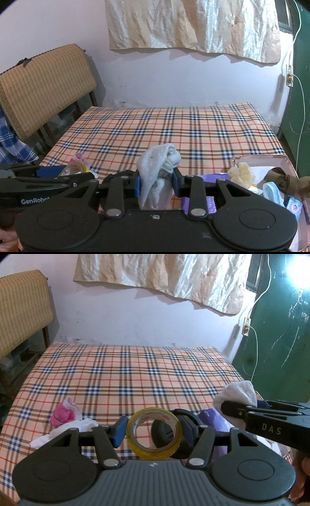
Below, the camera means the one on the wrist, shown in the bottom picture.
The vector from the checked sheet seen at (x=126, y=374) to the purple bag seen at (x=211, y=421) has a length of 30.4 cm.
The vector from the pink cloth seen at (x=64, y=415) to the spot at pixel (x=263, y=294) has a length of 143.3 cm.
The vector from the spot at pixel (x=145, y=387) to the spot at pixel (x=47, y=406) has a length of 30.0 cm.
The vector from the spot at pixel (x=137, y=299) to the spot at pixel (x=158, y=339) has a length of 36.7 cm.
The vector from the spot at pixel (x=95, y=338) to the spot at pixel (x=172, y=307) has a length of 64.8 cm.
